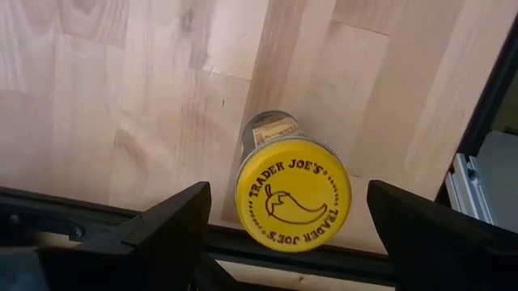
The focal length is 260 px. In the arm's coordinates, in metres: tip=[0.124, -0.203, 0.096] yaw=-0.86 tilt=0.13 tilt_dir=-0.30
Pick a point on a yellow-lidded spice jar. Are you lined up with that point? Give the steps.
Yellow-lidded spice jar: at (293, 192)
Going straight down, the gripper lands at: (285, 193)
Offset right in the image ≈ 0.003 m
Offset up in the image ≈ 0.001 m
Image right, in the arm's axes = (cos(yaw), sin(yaw)) = (cos(-0.86), sin(-0.86)) = (0.652, -0.758)
Image up, in the arm's axes = (-sin(yaw), cos(yaw)) = (0.758, 0.652)
Move = offset right × image right + offset up × image up = 0.003 × (0.652, -0.758) + 0.001 × (0.758, 0.652) = (0.003, -0.002) m
Goal = tip + move = (0.124, -0.203) + (0.003, -0.002) = (0.127, -0.205) m
Distance to move = √(0.003² + (-0.002)²) = 0.004 m
Lined up (within 0.02 m)? 0.004 < 0.02, so yes
